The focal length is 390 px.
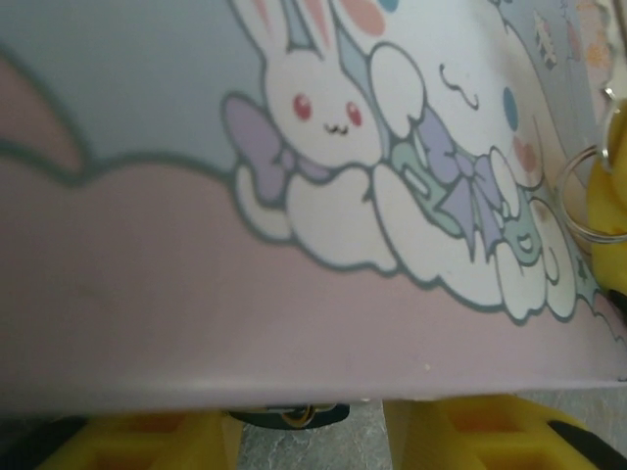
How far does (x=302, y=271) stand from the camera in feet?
0.172

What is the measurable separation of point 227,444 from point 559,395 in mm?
259

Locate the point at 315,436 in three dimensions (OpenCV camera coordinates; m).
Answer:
(0.002, 0.061, 0.116)

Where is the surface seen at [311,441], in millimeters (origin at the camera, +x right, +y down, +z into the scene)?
(1, 61, 115)

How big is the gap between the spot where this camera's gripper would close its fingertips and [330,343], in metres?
0.045

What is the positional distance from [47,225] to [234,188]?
2.1cm

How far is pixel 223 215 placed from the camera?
0.159ft

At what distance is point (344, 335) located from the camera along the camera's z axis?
0.054 meters

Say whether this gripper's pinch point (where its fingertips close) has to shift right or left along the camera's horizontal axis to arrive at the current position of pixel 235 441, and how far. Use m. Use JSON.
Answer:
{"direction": "left", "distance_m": 0.017}

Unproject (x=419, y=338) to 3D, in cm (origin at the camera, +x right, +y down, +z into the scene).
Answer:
(1.8, 1.6, 6.1)

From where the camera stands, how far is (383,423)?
13.6cm

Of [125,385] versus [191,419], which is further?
[191,419]

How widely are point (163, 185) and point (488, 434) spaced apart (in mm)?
61

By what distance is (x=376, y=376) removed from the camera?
0.056 m

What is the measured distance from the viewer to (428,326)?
62mm

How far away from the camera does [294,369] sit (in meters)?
0.050

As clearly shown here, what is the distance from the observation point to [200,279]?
4.6 centimetres

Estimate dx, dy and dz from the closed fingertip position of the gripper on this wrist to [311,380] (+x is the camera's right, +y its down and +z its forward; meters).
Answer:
(-0.001, -0.016, -0.043)

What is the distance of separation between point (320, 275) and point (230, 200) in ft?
0.053

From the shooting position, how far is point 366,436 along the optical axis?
130 millimetres

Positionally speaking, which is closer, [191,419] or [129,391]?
[129,391]

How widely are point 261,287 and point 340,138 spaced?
2.8cm

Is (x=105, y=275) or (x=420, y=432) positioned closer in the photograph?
(x=105, y=275)
